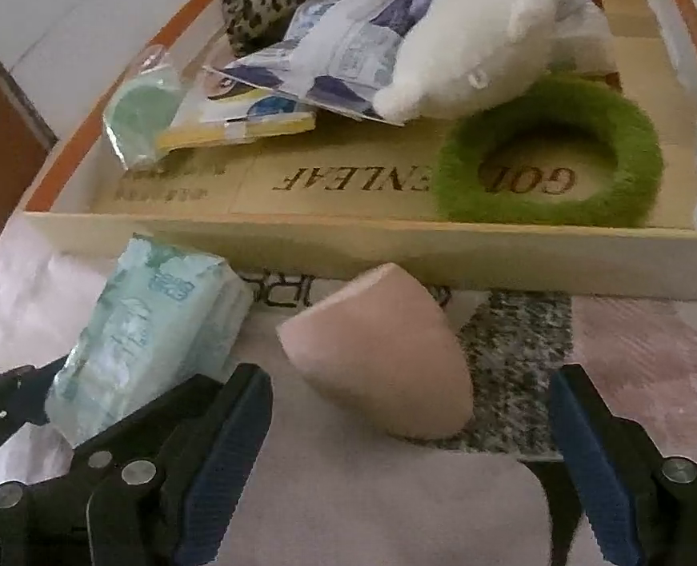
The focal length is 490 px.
Point to the shallow cardboard box, then give the depth in inches. (343, 247), 5.7 inches
What is the distance between the camera and the bagged green roll (inches)? Number only. 8.2
Do you see a pink egg-shaped sponge anywhere? Answer yes or no. yes
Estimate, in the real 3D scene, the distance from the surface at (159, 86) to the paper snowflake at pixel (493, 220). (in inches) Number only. not visible
